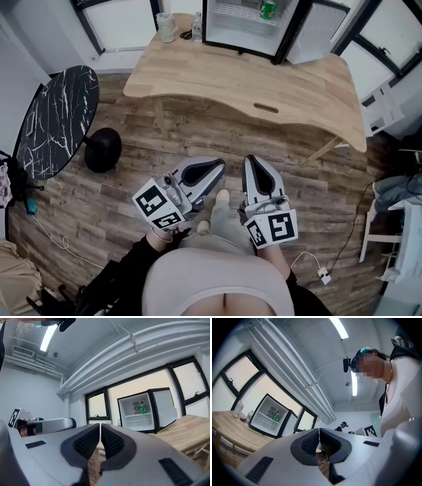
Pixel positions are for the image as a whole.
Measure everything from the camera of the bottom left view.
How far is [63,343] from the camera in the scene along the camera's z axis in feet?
4.132

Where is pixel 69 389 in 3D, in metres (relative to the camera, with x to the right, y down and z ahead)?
(-1.334, -0.440, 2.043)

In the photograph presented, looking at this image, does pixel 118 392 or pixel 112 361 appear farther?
pixel 118 392

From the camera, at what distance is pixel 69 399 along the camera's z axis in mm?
2387

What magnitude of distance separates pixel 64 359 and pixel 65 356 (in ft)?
0.624

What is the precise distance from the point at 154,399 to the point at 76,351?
271.6 cm

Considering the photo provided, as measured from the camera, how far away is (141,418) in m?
0.818

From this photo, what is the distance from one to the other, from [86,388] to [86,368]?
784 millimetres

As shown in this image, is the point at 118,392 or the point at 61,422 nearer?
the point at 61,422

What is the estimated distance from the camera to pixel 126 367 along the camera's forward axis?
1164 mm

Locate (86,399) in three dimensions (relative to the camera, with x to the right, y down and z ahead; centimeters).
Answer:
(-70.2, -10.7, 224.2)

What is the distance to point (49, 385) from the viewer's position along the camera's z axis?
1912mm

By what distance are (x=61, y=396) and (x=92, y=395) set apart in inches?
60.11

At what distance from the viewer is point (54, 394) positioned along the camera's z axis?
2056mm

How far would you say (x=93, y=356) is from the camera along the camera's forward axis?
5.492 ft

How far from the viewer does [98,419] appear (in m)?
1.859

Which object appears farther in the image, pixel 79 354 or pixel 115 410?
pixel 79 354
